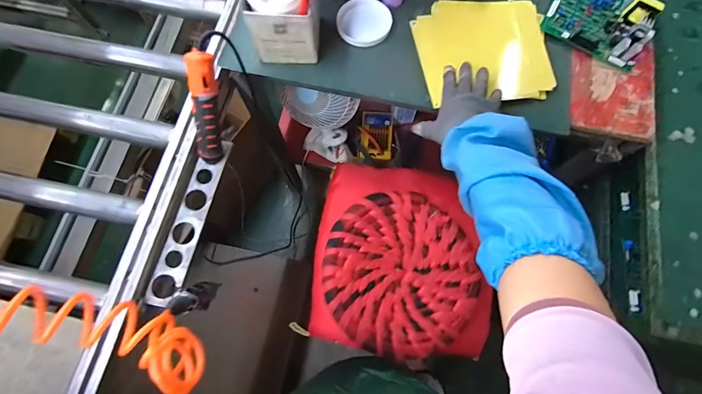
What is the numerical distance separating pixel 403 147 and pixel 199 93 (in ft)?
1.958

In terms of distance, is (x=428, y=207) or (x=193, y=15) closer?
(x=428, y=207)

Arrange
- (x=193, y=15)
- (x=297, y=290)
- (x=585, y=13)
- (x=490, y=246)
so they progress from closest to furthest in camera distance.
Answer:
(x=490, y=246) → (x=585, y=13) → (x=193, y=15) → (x=297, y=290)

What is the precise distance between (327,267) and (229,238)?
656 millimetres

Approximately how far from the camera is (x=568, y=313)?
0.242m

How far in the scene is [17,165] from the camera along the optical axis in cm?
125.8

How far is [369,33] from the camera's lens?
65.2 centimetres

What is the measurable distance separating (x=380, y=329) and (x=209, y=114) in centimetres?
48.2

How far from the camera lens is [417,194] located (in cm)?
73.2

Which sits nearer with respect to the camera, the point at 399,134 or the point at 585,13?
the point at 585,13

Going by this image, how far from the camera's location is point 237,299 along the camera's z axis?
1110 mm

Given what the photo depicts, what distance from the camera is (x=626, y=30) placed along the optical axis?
25.00 inches

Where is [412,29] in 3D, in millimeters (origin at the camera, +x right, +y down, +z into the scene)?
(111, -302, 641)

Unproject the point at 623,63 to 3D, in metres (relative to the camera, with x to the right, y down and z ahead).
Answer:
(0.483, -0.237, 0.632)

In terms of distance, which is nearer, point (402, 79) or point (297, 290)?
point (402, 79)

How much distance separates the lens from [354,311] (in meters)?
0.665

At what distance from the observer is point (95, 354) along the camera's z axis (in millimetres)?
524

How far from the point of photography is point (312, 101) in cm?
81.3

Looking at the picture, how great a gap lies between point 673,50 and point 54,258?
1.415m

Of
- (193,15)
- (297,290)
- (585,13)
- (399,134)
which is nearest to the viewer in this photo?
(585,13)

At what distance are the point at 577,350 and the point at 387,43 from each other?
1.865 feet

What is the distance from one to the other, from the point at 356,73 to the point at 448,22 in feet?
0.617

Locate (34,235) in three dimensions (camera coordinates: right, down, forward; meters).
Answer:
(-1.110, 0.136, 1.249)
